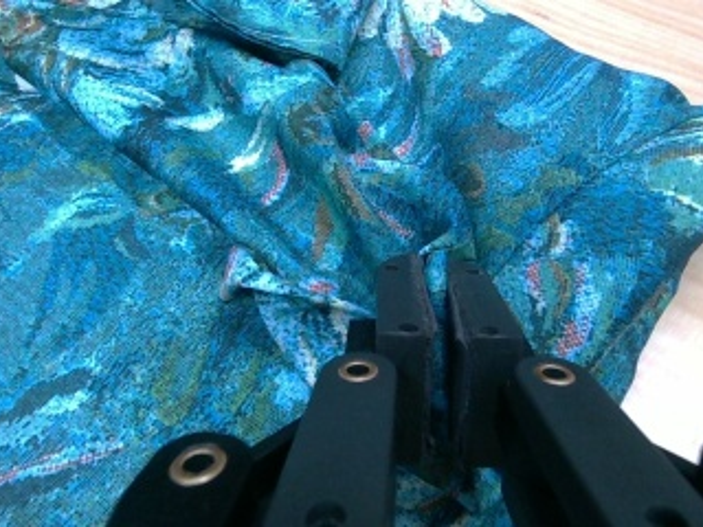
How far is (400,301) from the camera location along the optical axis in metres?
0.087

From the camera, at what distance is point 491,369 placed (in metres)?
0.076

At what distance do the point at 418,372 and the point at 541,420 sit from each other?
2.3 cm

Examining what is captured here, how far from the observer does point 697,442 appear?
0.331 ft

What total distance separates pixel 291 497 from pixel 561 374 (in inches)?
1.70

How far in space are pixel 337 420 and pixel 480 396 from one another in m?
0.027

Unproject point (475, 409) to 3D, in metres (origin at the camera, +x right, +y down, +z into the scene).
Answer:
(0.020, 0.024, 0.076)

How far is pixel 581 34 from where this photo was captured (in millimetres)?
174

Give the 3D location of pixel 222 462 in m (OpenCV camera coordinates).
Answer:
(-0.015, 0.024, 0.059)

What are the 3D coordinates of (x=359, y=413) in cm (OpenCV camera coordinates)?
(0.1, 1.9, 6.2)

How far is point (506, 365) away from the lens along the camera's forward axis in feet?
0.248

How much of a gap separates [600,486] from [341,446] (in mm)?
28

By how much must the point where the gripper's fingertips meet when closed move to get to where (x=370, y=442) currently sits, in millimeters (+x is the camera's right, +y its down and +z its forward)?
(-15, 15, -55)

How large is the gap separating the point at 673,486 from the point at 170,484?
0.179ft

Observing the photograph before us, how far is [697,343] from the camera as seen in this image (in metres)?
0.112

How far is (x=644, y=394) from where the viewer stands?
106 millimetres

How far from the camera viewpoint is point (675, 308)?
0.101 m

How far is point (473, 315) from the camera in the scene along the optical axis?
0.269ft
